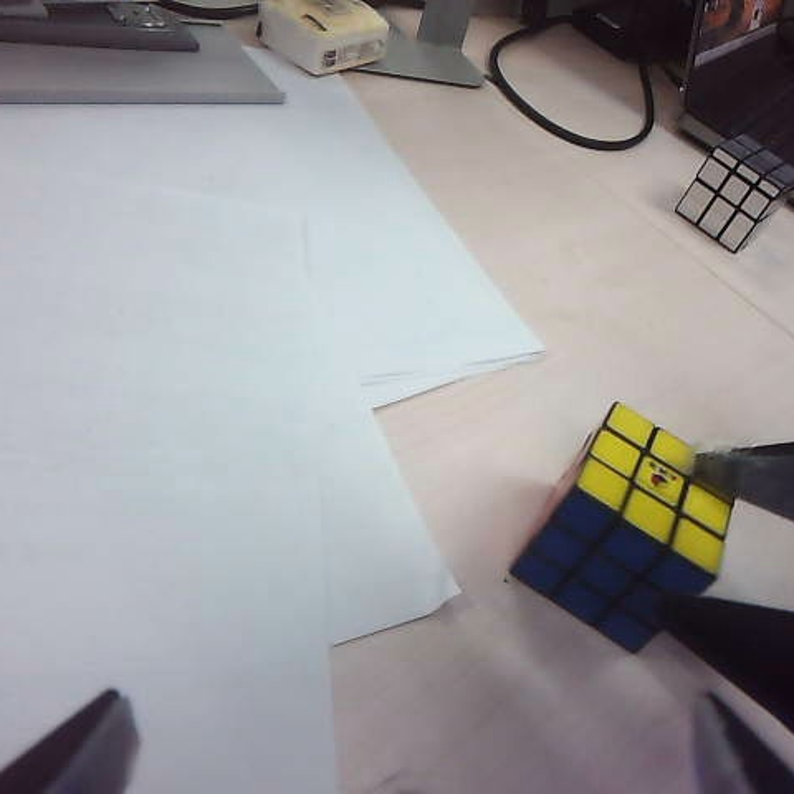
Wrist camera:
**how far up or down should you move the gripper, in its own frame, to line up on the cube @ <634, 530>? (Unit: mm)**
81 mm down

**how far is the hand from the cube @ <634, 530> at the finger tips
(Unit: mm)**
168 mm

